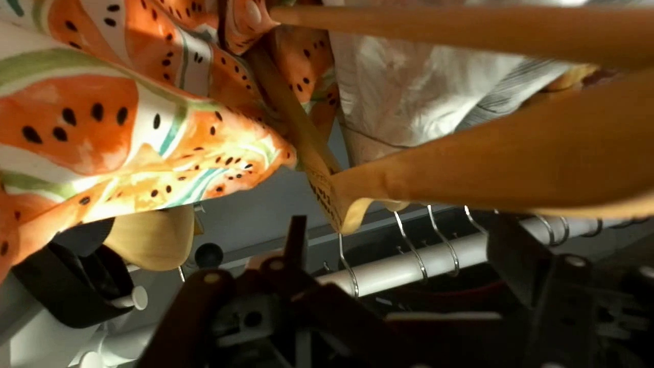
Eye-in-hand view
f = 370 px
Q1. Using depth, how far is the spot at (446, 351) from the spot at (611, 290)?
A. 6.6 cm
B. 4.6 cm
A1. A

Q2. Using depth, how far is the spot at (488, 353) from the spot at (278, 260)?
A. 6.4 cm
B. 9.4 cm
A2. A

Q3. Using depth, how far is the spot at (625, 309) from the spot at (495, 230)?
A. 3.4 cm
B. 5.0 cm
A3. B

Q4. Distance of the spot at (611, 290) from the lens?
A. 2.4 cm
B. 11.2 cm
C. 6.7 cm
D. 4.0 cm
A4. B

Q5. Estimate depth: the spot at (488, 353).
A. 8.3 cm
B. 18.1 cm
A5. A

